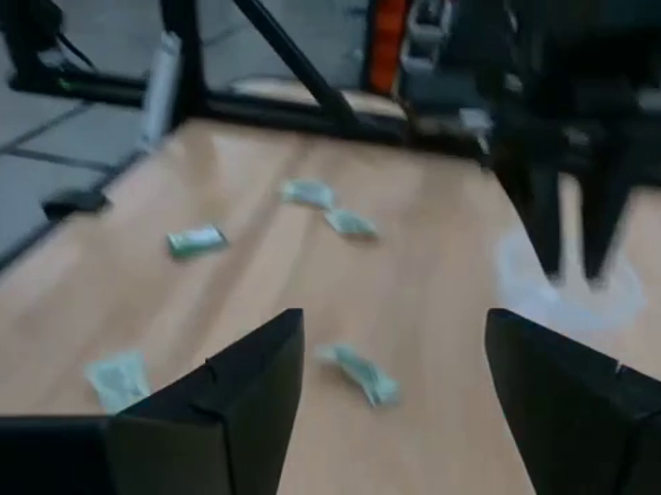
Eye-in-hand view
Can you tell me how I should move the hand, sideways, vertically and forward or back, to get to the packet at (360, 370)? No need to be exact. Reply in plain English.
To bring the fingertips to the packet at (360, 370), the gripper must move 0 cm to the left, 13 cm down and 16 cm forward.
